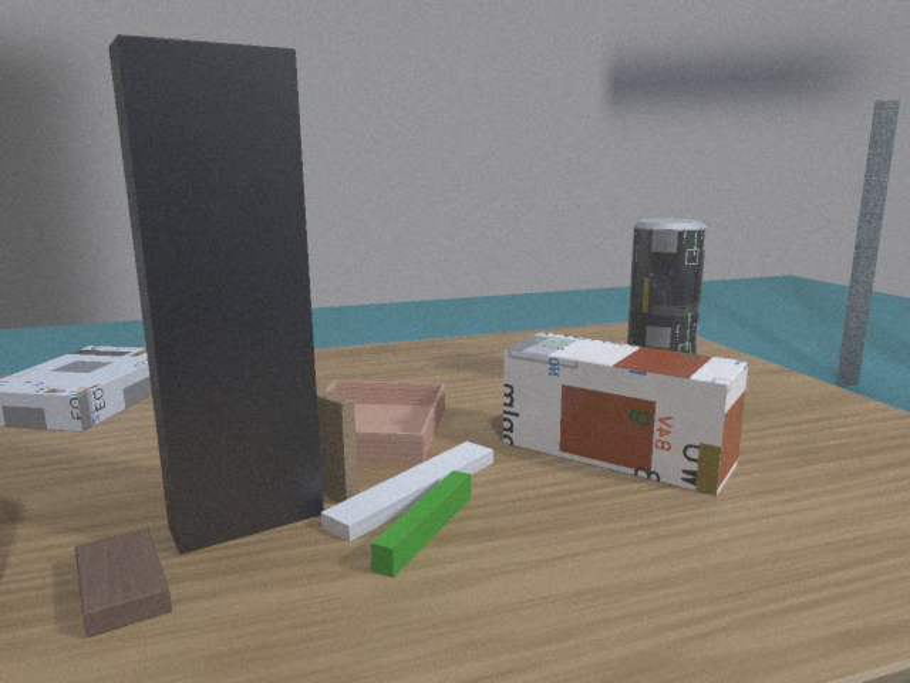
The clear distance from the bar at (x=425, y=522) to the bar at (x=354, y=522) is 0.7 centimeters.
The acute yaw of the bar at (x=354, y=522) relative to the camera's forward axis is 40°.
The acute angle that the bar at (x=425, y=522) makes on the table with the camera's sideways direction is 64°.
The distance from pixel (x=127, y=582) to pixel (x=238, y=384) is 9.4 centimeters.
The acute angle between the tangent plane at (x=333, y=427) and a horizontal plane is 90°.
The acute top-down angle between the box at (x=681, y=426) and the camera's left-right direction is 34°.
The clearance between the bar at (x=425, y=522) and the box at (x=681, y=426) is 7.5 centimeters.
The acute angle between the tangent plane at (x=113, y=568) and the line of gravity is 90°.
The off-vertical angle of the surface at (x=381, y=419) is 90°.
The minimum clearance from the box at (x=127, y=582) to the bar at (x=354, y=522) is 7.6 centimeters.
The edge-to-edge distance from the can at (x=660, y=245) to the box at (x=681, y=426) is 8.8 centimeters.
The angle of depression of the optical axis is 15°.
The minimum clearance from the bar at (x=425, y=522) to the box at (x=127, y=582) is 8.4 centimeters.
